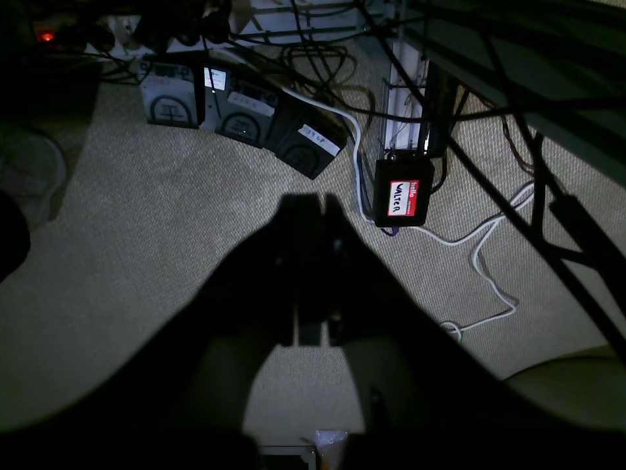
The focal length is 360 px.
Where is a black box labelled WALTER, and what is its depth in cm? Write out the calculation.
Pixel: (403, 196)
Endpoints: (374, 192), (430, 192)
Apparent size = 430 − 374 = 56 px
Physical size ≈ 10.3 cm
Depth = focal length × physical size / apparent size = 360 × 10.3 / 56 = 66.2 cm
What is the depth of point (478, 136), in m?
0.707
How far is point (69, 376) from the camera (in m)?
1.115
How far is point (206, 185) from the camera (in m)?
0.742
